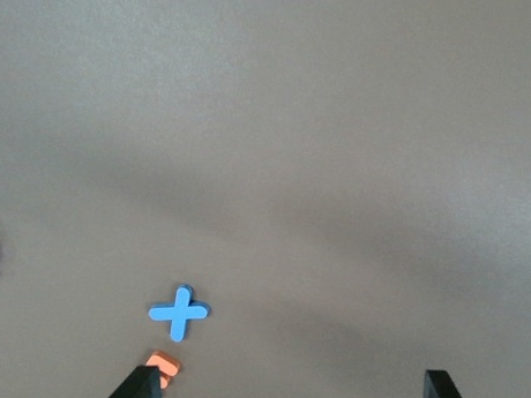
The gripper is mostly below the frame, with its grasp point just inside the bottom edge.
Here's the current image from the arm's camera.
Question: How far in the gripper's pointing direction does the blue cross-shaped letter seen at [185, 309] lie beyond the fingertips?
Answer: I'd say 0.130 meters.

